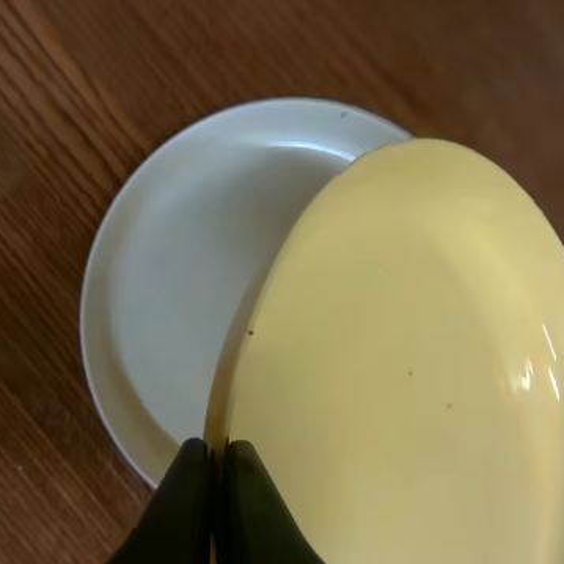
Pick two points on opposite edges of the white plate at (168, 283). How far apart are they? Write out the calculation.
Actual size: about 15.8 cm
Opposite edges: (96, 406), (309, 100)
Size in the image = sqrt((309 - 96)^2 + (406 - 100)^2) = 373 px
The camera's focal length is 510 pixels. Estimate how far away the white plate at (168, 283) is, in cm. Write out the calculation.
Depth = focal length * actual size / size in the image = 510 * 15.8 / 373 = 21.6 cm
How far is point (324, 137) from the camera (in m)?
0.230
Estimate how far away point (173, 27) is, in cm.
23.0
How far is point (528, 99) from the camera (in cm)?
26.1
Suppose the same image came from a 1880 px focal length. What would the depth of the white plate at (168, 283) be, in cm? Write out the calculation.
Depth = focal length * actual size / size in the image = 1880 * 15.8 / 373 = 79.6 cm
